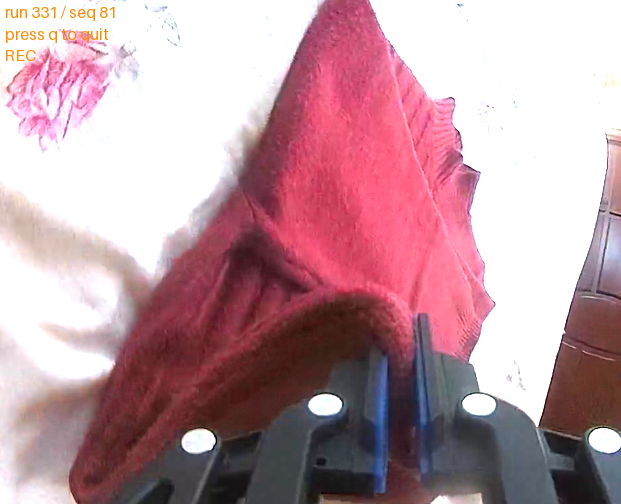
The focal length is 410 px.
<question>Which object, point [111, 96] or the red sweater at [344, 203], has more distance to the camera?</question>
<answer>red sweater at [344, 203]</answer>
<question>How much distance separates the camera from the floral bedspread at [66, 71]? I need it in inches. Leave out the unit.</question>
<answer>4.8</answer>
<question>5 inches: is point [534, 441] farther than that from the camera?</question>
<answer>no</answer>
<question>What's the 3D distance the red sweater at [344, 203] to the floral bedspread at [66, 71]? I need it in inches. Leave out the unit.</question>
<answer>7.4</answer>
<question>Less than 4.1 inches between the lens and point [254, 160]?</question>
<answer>no</answer>
